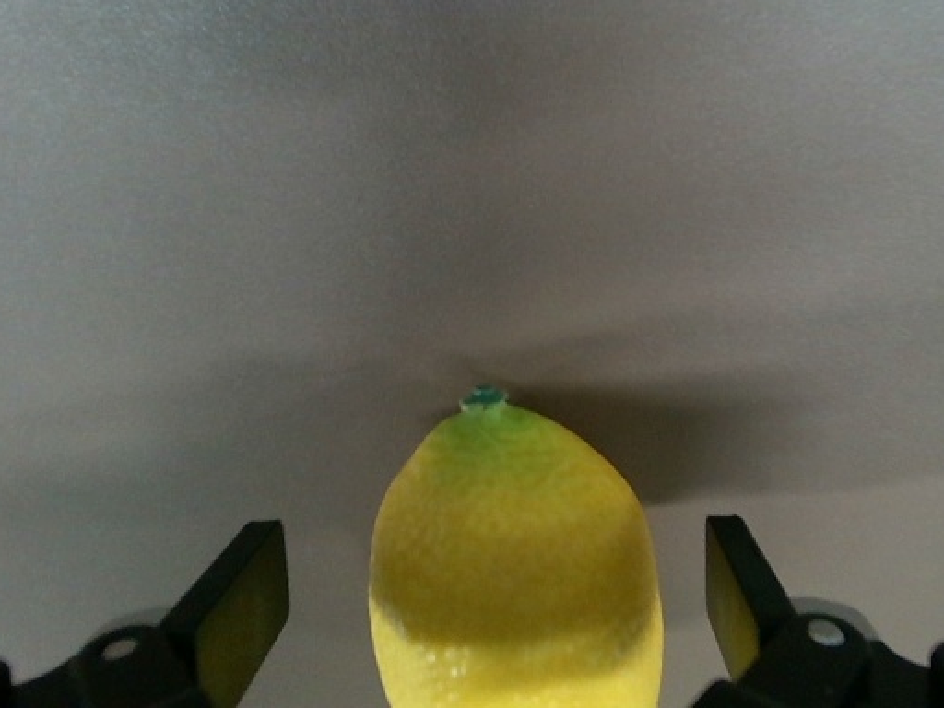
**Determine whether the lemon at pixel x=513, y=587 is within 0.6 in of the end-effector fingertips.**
No

